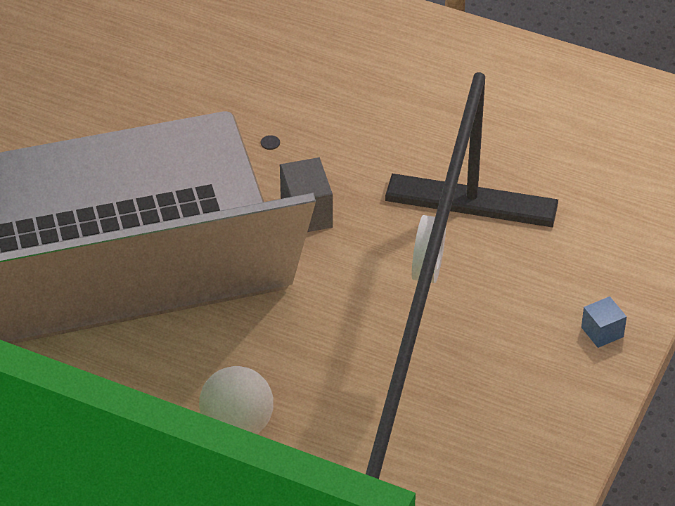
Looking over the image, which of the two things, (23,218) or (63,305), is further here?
(23,218)

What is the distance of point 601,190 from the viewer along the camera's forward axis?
2063 millimetres

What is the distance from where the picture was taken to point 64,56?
2.19 m

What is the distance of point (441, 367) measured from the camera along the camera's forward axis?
6.271ft

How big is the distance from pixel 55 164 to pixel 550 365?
516 mm

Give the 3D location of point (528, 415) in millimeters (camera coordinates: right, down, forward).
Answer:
(165, 141, 1874)

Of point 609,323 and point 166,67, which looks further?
point 166,67

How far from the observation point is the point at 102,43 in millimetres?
2208

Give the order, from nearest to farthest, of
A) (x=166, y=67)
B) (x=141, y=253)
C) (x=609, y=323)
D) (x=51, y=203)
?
(x=141, y=253)
(x=609, y=323)
(x=51, y=203)
(x=166, y=67)

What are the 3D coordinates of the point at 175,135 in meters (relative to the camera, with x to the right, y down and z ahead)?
(-0.157, -0.113, 2.097)

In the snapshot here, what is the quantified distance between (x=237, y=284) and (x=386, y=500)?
2.641 ft

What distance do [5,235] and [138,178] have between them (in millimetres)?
139

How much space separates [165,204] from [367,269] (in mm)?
202

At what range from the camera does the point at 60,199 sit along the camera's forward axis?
203.8cm

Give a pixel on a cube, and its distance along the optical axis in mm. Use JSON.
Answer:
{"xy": [603, 322], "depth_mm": 1911}

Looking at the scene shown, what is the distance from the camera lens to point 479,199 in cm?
203.7

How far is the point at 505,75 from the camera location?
7.133ft

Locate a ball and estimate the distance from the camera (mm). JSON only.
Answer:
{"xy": [238, 398], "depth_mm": 1812}

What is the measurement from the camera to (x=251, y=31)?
2221 millimetres
